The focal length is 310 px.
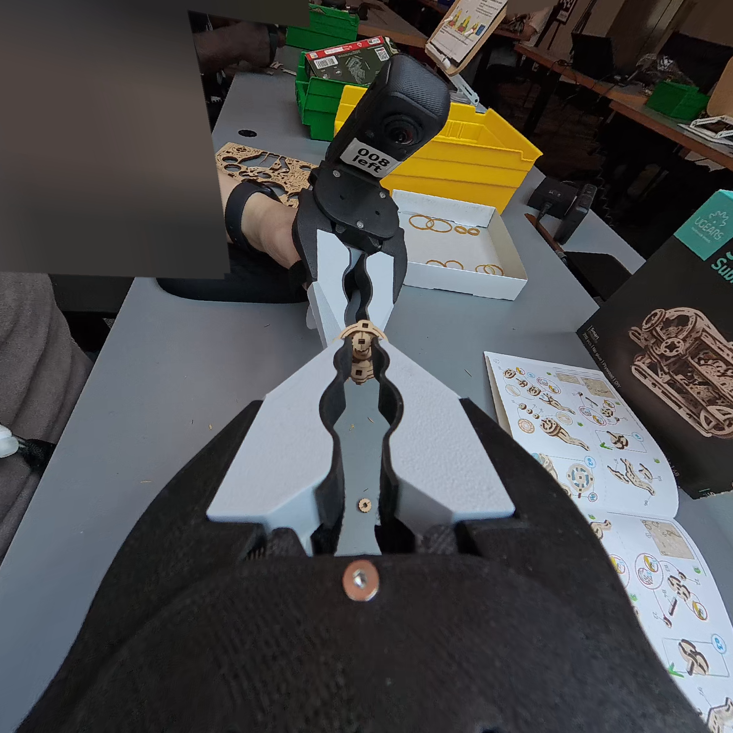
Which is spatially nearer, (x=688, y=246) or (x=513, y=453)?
(x=513, y=453)

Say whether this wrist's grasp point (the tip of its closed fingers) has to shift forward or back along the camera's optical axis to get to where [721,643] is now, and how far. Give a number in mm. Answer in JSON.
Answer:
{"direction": "forward", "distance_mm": 53}

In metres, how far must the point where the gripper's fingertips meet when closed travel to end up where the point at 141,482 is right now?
0.19

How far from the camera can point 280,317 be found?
327 mm

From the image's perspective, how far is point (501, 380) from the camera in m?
0.31

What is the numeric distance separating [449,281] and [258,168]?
380 millimetres

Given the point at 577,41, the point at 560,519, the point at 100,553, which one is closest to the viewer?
the point at 560,519

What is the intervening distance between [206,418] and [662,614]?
35.8cm

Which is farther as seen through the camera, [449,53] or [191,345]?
[449,53]

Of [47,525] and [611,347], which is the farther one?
[611,347]

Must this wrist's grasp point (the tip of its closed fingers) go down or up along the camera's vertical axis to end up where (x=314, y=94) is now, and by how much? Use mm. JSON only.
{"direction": "up", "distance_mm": 506}

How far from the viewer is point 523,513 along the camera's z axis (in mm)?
64

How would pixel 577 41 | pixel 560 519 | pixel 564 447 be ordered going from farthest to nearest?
pixel 577 41
pixel 564 447
pixel 560 519

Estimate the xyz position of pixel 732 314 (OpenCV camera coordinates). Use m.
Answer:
(0.285, -0.041, 0.240)

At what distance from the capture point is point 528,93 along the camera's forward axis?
365.9cm

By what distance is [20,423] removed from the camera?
0.719ft

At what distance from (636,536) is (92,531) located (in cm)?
38.5

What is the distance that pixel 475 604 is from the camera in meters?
0.05

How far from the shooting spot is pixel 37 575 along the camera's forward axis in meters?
0.18

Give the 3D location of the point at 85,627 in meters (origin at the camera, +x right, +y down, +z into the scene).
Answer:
(-0.045, 0.042, 0.049)

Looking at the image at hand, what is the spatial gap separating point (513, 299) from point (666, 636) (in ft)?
1.09

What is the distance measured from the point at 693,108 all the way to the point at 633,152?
0.27m

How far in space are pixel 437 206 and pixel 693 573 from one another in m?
0.50

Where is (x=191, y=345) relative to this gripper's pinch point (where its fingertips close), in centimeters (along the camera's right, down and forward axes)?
(-16.3, -0.7, 13.6)

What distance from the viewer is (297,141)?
2.047 feet

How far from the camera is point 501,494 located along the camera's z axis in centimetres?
6.7

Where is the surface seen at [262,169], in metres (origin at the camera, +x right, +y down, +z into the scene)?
(-0.171, -0.325, 0.509)
